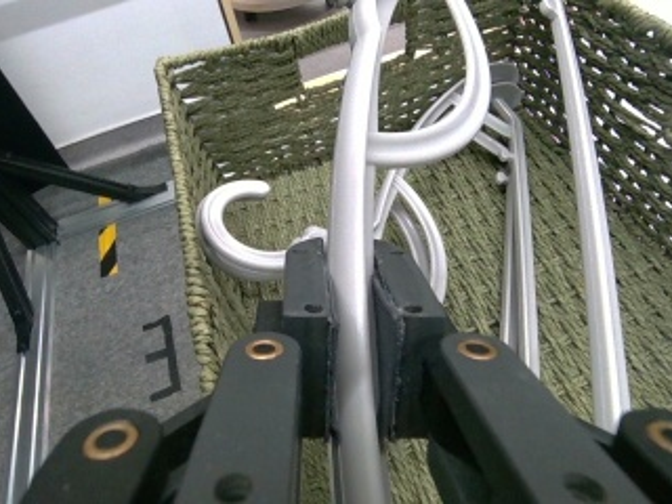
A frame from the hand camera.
Is the point at (x=131, y=32) or the point at (x=261, y=362) the nearer one?
point at (x=261, y=362)

Is the point at (x=213, y=208) or the point at (x=353, y=469) the nearer one?
point at (x=353, y=469)

Is the point at (x=437, y=166) or the point at (x=439, y=253) the nearer one?
point at (x=439, y=253)

In this image, is the point at (x=561, y=311) over 400 mm away from the camera?
no

